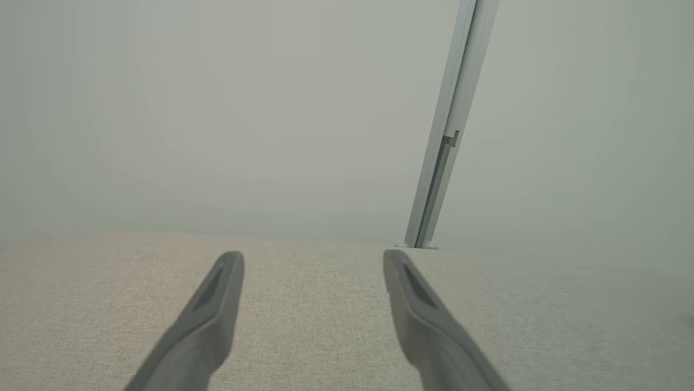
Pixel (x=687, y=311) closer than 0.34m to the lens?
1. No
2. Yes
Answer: 1
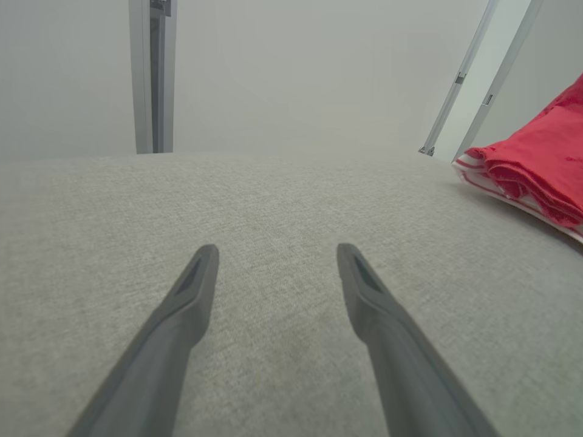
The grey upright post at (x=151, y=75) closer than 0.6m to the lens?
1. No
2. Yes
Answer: 2
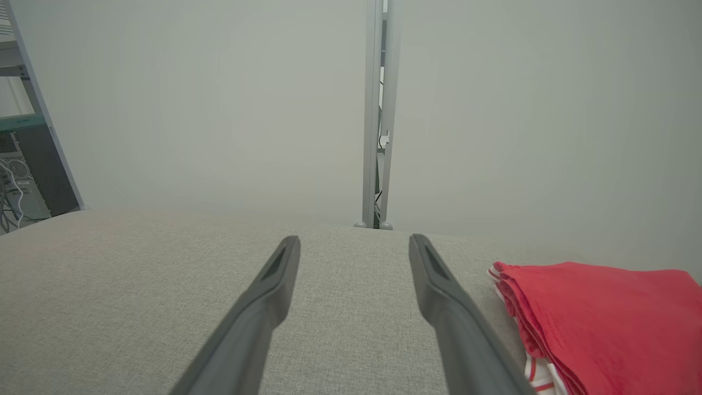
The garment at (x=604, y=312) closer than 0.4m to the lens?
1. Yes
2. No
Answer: 1
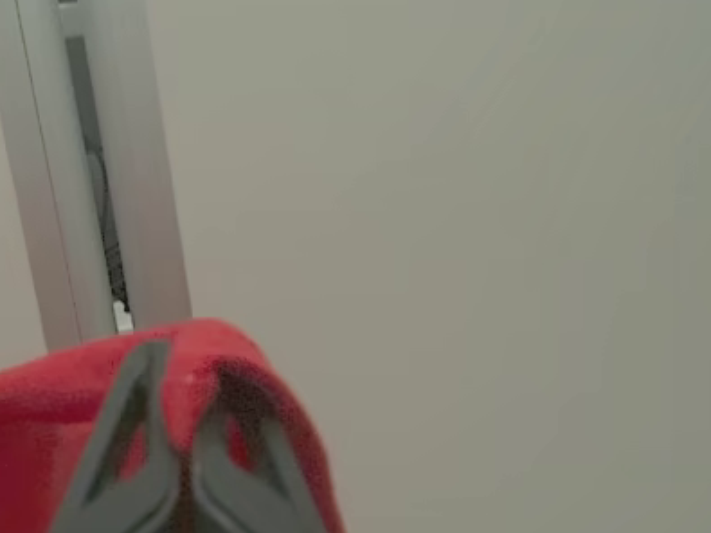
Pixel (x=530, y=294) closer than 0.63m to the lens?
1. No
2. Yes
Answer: 2
